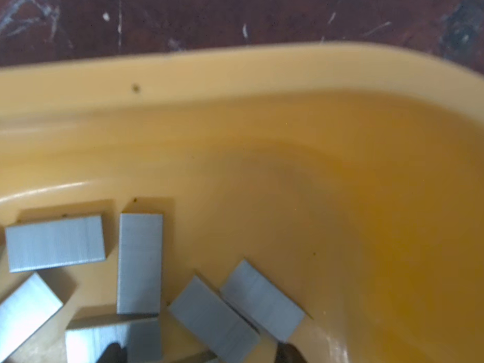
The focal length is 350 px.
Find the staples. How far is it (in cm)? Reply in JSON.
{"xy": [57, 241], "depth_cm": 10.2}
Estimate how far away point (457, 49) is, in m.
0.12
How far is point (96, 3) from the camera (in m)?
0.11
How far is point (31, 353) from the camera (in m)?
0.11
